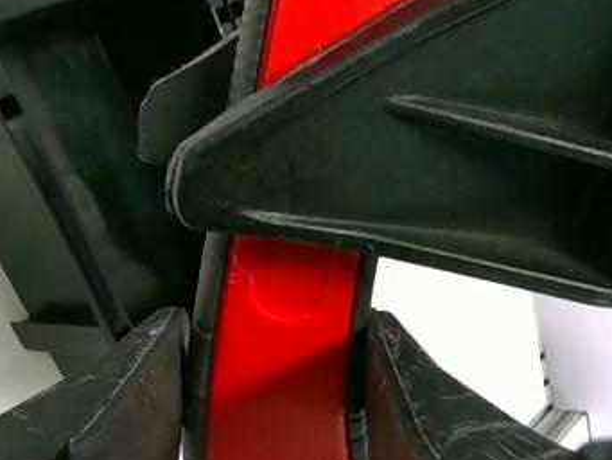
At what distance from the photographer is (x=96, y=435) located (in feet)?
0.27

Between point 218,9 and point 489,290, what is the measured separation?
0.42 metres

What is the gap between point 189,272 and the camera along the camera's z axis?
1.239 ft

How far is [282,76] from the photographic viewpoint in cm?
11.8

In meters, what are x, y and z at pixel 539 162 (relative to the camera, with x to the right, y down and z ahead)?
(0.039, -0.011, 0.119)

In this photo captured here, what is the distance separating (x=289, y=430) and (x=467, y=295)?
1.634 ft

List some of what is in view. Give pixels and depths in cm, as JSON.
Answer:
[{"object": "red folding pocket knife", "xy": [279, 403], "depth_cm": 13.5}]

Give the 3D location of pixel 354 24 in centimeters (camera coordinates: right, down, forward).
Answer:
(0.8, -3.4, 11.7)

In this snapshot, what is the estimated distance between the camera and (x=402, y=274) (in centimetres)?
53.8

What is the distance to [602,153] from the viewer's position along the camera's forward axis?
0.11m

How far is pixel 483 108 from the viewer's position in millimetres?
112

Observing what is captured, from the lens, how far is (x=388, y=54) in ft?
0.34

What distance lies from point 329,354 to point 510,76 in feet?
0.19

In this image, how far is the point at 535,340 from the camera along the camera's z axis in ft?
2.37

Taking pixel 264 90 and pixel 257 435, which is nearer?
pixel 264 90

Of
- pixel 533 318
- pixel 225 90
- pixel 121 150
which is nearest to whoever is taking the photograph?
pixel 225 90

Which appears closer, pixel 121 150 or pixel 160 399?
pixel 160 399

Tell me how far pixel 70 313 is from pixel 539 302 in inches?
24.14
